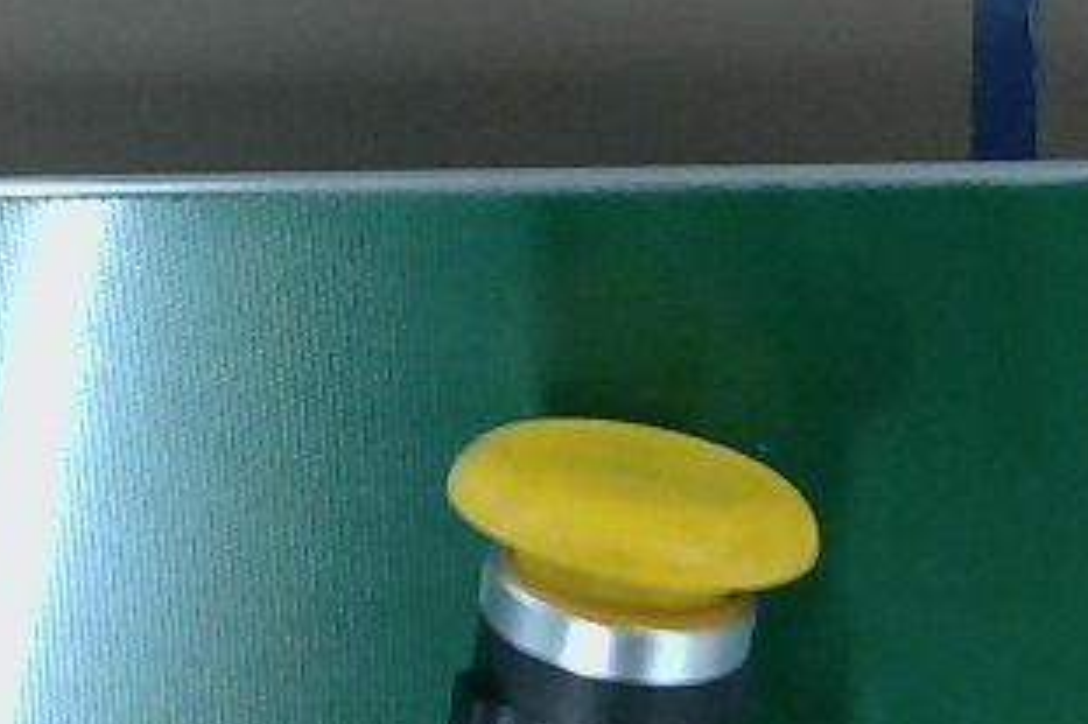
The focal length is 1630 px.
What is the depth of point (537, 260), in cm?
19.1
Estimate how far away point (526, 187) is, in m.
0.190
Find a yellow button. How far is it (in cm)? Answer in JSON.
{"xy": [624, 522], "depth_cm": 17.7}
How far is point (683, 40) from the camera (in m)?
0.256
